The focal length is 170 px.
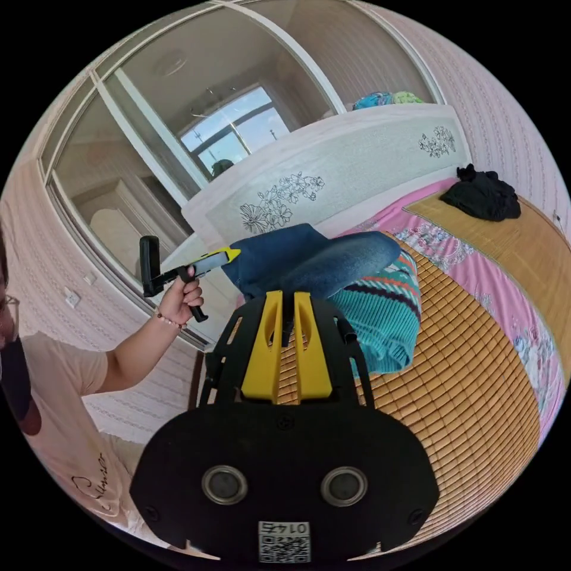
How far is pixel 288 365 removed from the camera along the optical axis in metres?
0.467
